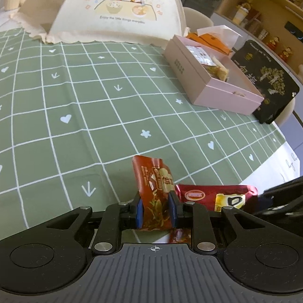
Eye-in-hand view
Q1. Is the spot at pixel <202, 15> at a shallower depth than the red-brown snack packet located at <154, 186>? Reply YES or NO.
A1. NO

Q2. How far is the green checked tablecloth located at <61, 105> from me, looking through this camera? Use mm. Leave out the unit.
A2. 205

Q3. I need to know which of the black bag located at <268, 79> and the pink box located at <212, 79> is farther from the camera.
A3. black bag

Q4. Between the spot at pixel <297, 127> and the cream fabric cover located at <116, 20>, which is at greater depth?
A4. spot at pixel <297, 127>

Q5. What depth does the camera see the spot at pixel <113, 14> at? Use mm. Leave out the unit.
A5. 323

